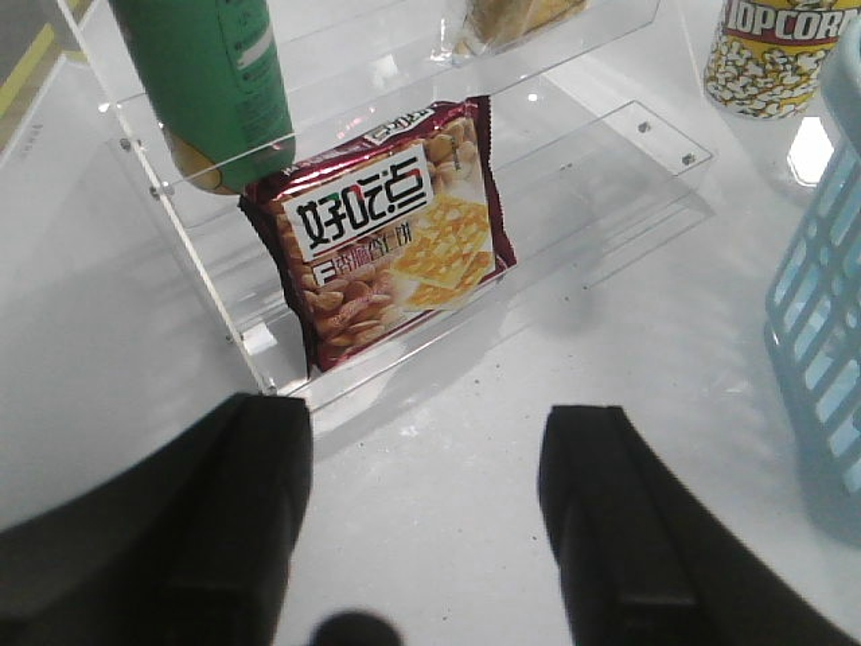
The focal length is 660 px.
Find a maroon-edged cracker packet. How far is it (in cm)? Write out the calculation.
Position in the image: (381, 229)
Edge pixels: (281, 280), (494, 184)
Apparent size = √((494 − 281)² + (280 − 184)²) = 234 px
Actual size ≈ 13.5 cm
Depth = focal length × actual size / apparent size = 660 × 13.5 / 234 = 38.1 cm
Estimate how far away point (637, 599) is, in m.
0.07
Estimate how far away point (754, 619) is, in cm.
6.8
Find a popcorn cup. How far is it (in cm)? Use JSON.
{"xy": [772, 43], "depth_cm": 48.7}
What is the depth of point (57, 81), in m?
0.58
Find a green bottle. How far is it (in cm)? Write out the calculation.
Position in the image: (205, 54)
Edge pixels: (150, 101), (281, 72)
Apparent size = √((281 − 150)² + (101 − 72)²) = 134 px
Actual size ≈ 6.2 cm
Depth = focal length × actual size / apparent size = 660 × 6.2 / 134 = 30.5 cm
